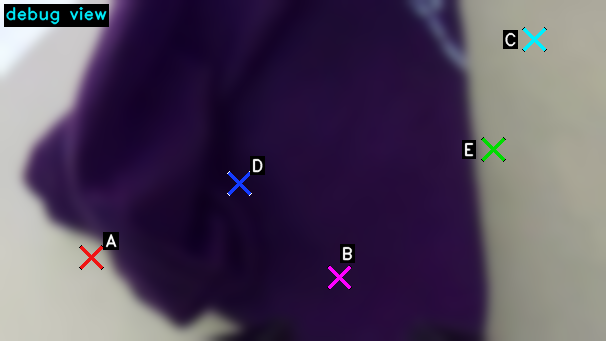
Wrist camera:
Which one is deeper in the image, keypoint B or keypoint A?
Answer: Keypoint A
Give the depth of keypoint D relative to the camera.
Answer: Approximately 0.21 m
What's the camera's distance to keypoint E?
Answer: Approximately 0.24 m
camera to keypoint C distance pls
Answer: Approximately 0.28 m
